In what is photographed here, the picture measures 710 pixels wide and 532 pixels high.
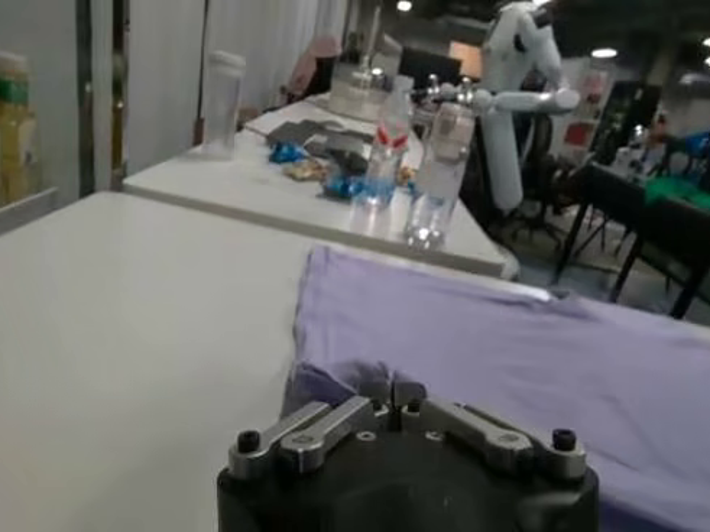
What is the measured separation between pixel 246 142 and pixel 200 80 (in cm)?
206.1

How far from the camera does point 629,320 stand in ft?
1.996

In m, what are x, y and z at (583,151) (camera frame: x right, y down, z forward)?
(2.422, -1.215, 5.011)

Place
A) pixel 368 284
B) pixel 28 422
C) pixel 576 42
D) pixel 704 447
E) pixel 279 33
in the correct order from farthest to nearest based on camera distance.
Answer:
pixel 576 42 > pixel 279 33 > pixel 368 284 > pixel 704 447 > pixel 28 422

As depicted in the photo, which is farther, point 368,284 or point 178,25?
point 178,25

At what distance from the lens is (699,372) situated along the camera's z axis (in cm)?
52.0

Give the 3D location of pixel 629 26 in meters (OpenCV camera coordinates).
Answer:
(3.487, -3.031, 5.989)

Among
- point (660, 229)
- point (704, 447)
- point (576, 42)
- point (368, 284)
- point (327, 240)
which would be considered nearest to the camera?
point (704, 447)

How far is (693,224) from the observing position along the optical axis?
211.5 centimetres

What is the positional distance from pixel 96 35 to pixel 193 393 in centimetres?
193.3

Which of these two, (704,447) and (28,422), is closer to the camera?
(28,422)

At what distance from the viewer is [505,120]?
2.139 meters

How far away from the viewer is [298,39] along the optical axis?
543.3 cm

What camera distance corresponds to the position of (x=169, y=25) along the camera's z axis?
236.0 cm

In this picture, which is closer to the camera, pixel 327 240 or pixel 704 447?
pixel 704 447

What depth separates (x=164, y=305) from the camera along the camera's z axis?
421mm

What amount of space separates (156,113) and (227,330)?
2.354 m

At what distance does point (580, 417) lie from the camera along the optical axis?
39.2cm

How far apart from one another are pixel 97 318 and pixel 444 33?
6.656 metres

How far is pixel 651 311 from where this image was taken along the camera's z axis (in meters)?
2.989

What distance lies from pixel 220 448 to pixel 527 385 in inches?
10.66

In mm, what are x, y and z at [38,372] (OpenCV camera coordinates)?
(-210, 71, 316)

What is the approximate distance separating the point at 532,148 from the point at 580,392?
3678mm
